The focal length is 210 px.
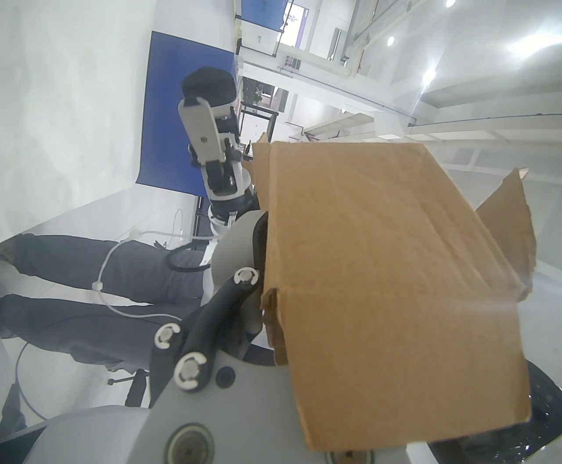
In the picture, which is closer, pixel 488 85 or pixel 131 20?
pixel 131 20

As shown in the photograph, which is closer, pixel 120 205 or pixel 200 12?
pixel 120 205

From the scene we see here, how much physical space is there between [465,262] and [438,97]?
6.425 metres

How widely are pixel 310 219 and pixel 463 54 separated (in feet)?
19.993

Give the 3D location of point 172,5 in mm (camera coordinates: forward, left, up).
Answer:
(1761, 929, 2088)

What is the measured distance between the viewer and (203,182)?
2.139 feet

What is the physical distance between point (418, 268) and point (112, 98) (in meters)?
0.524

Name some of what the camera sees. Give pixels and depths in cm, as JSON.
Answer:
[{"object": "carton", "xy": [387, 272], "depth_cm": 7.1}]

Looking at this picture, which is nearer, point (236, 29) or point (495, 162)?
point (495, 162)

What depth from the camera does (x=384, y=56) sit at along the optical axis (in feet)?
16.332

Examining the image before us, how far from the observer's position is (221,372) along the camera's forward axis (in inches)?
2.44

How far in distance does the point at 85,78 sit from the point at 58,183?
165mm

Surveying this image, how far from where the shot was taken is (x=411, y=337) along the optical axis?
6.0cm

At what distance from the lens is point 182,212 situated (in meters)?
3.445

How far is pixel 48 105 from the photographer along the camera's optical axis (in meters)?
0.242

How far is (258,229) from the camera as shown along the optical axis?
4.20 inches

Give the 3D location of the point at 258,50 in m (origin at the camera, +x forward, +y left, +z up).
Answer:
(4.827, 0.346, 4.311)

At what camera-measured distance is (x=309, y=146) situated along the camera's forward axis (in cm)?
11.3
